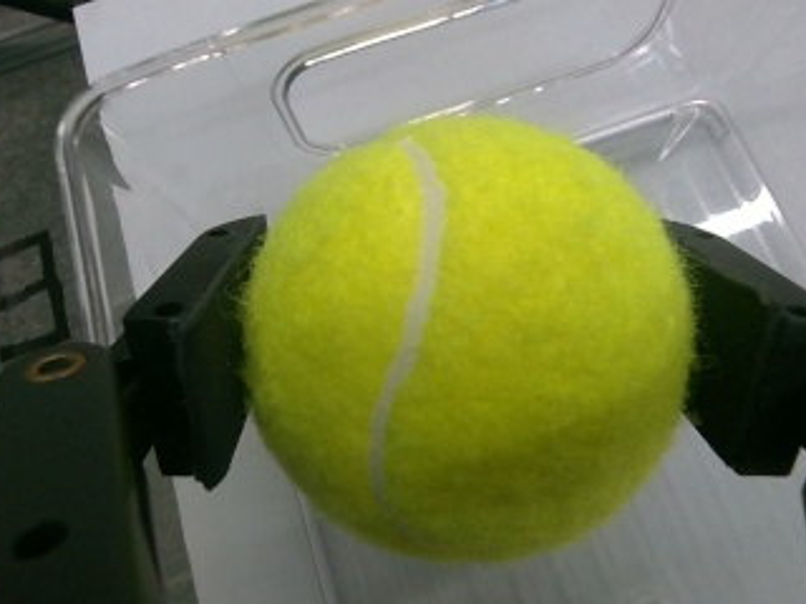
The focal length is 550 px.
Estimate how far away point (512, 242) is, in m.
0.069
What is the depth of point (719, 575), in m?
0.127
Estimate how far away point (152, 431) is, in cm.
8.0
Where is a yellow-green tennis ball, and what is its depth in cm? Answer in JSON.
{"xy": [467, 305], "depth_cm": 6.8}
